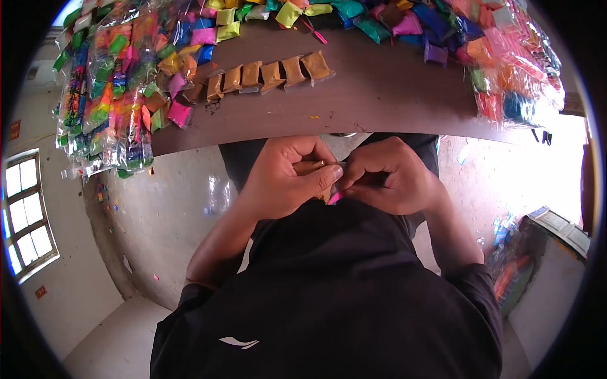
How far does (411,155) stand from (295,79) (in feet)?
0.83

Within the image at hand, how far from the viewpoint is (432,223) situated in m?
0.26

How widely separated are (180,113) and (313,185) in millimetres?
400

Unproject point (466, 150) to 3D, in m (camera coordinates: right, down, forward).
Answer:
(1.020, -0.231, 0.843)

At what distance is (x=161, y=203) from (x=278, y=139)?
1571 millimetres

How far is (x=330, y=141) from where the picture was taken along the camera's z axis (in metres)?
0.97

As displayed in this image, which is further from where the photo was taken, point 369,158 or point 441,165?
point 441,165

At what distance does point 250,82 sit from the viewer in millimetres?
334

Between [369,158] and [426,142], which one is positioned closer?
[369,158]

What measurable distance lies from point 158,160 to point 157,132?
1.09 meters

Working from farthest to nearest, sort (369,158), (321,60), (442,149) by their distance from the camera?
1. (442,149)
2. (321,60)
3. (369,158)

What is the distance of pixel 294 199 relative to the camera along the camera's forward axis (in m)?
0.20

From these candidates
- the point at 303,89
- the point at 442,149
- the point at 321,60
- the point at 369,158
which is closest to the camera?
the point at 369,158

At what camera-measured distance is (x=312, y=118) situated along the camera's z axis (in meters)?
0.35

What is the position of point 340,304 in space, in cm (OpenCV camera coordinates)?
(4.4, 12.5, 18.0)

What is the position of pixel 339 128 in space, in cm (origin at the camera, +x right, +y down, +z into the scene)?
(7.5, -11.3, 35.2)

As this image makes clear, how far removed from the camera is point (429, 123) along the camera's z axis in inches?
12.43

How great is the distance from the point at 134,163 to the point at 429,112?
2.419ft

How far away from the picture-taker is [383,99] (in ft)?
1.05

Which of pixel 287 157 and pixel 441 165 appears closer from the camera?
pixel 287 157

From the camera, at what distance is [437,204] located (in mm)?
205

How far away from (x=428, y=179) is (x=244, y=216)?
222 millimetres

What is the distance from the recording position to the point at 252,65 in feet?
1.06
